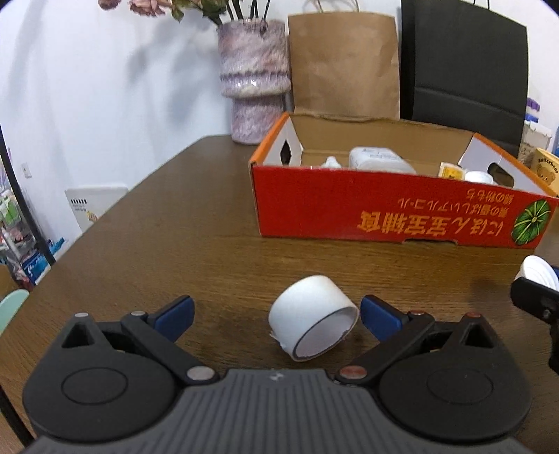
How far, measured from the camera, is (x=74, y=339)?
0.067 metres

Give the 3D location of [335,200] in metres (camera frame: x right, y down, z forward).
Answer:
(0.045, -0.026, 0.201)

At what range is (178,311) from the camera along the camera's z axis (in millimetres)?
114

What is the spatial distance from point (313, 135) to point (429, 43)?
0.272 m

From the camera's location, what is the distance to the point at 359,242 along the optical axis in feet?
0.743

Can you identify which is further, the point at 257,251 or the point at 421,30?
the point at 421,30

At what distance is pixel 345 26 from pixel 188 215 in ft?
1.391

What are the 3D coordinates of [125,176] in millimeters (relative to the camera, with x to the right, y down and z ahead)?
(-494, -183, 729)

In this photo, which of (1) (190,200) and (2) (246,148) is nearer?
(1) (190,200)

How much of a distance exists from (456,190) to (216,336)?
0.213 m

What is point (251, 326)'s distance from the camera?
163mm

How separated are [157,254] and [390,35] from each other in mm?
508

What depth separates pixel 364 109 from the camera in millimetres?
418

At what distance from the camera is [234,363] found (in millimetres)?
141

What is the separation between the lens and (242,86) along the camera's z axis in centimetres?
39.3

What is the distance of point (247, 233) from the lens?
247 mm

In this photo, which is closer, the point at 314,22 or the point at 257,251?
the point at 257,251

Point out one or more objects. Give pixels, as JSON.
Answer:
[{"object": "white tape roll", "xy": [313, 327]}]
